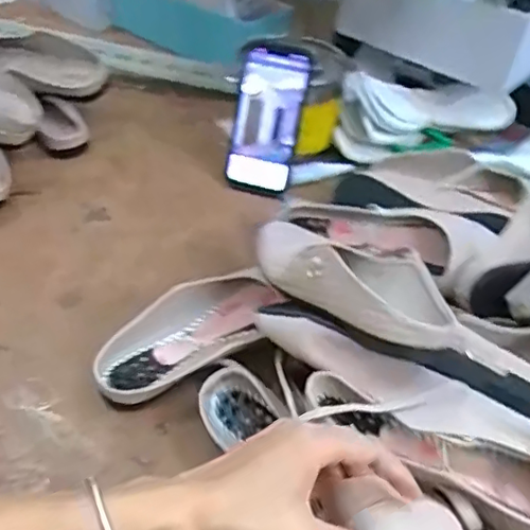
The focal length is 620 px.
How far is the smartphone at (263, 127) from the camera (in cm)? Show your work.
Edge pixels: (281, 42), (255, 193)
True size across the line of sight ≈ 17.7 cm
Size in the image = sqrt((281 - 255)^2 + (193 - 42)^2) = 153 px
Distance = focal length * true size / size in the image = 620 * 17.7 / 153 = 71.7 cm
